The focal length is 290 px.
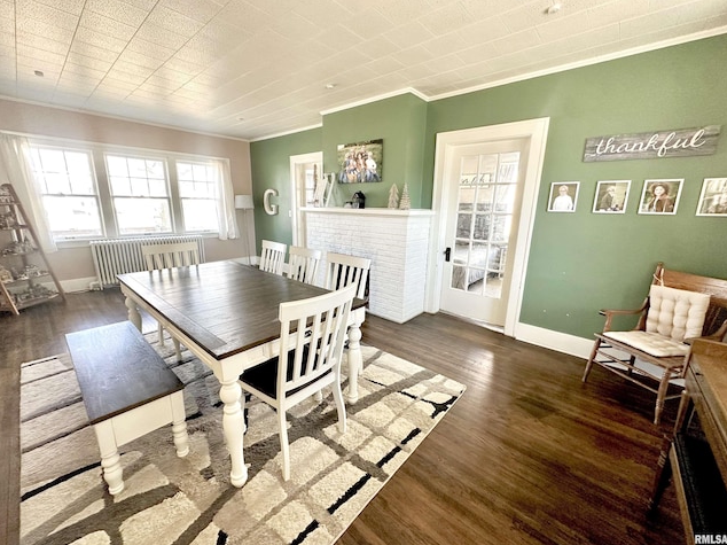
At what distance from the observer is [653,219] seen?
2233 mm

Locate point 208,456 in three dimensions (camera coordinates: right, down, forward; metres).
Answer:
(-0.85, 1.00, 1.56)

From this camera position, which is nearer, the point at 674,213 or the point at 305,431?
the point at 305,431

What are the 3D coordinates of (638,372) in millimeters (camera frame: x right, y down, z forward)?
(2105, 763, 2185)

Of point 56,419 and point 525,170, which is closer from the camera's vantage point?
point 56,419

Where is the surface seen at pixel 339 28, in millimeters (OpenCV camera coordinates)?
(-164, -1713, 2000)

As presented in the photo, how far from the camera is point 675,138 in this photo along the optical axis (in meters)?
2.08

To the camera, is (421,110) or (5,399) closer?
(5,399)

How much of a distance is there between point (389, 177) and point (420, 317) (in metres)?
1.73

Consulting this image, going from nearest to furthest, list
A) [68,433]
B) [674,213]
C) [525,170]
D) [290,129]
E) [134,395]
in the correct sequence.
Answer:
[134,395], [68,433], [674,213], [525,170], [290,129]

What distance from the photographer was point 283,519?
125 centimetres

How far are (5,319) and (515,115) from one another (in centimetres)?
594

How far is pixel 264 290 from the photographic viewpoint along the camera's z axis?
81.3 inches

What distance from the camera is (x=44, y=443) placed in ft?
5.35

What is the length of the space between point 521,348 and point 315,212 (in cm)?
296

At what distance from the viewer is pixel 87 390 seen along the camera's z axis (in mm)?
1372

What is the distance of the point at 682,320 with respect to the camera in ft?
6.76

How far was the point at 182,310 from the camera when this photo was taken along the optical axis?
66.3 inches

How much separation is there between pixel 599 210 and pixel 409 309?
2019 mm

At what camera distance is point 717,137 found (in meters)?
1.97

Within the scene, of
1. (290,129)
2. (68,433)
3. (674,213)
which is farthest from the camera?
(290,129)

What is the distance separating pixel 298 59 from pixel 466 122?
69.7 inches

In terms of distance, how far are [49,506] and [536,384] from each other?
2929 mm
